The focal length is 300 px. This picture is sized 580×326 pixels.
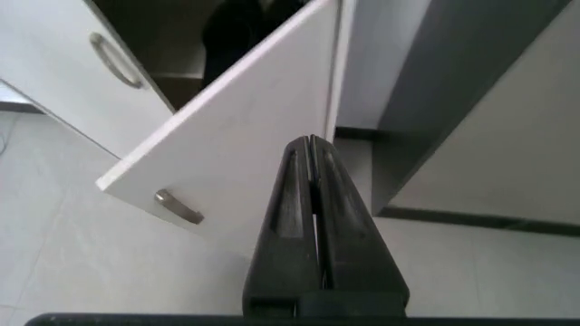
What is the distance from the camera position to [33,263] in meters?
1.038

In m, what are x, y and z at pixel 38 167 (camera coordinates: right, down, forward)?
(-0.992, 0.026, 1.162)

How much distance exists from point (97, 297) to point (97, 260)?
0.402 ft

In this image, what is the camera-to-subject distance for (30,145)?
119.7cm

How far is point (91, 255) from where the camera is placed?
103.7cm

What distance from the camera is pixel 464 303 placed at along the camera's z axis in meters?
0.945

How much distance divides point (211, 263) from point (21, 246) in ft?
2.319

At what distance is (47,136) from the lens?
1209mm

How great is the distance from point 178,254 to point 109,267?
0.244 meters

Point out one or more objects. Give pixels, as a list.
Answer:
- open door (245, 144)

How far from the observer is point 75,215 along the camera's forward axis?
3.575 feet

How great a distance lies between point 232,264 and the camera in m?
1.005

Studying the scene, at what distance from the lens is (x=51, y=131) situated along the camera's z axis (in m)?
1.215

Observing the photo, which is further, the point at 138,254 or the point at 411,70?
the point at 138,254

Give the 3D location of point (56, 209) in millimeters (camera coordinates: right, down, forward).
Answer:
(-872, 182, 1101)

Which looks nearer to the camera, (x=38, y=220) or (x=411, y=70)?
(x=411, y=70)

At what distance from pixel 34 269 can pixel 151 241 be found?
1.377 ft

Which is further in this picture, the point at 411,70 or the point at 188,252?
the point at 188,252
